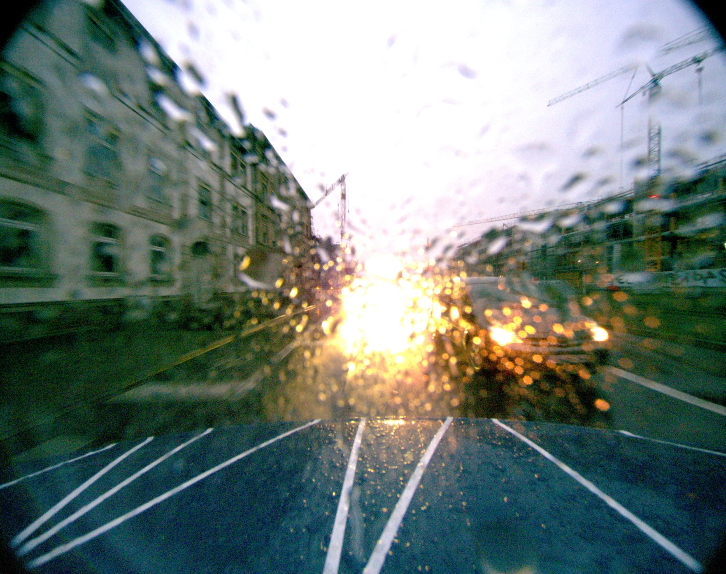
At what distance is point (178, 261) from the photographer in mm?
13087

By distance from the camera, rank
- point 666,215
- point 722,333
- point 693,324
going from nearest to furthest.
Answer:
1. point 722,333
2. point 693,324
3. point 666,215

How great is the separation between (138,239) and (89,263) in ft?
7.36

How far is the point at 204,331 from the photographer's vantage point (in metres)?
9.01

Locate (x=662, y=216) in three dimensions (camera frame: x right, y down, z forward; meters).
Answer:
(47.64, -11.66, 40.71)

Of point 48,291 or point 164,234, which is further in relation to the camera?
point 164,234

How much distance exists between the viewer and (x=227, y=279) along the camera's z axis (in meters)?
17.3

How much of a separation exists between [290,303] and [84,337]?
10.8 metres

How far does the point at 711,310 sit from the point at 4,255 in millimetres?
28197

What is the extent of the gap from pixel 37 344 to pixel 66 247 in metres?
3.20

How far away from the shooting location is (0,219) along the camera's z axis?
22.8 feet

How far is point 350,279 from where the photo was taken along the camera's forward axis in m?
54.8

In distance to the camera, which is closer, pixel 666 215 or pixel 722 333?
pixel 722 333

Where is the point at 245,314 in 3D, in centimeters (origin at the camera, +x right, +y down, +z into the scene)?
(-482, 100, 1034)

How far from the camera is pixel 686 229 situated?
3687 cm

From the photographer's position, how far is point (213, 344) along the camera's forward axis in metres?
7.07

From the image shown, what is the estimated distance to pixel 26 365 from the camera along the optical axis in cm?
522

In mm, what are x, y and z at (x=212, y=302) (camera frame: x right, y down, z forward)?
(-9842, 809, 16531)

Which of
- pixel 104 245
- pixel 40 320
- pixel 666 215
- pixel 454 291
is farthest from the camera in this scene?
pixel 666 215

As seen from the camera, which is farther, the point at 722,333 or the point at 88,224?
the point at 88,224

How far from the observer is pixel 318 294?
2887cm

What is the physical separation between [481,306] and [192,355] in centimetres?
695

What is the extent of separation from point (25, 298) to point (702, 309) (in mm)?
27919
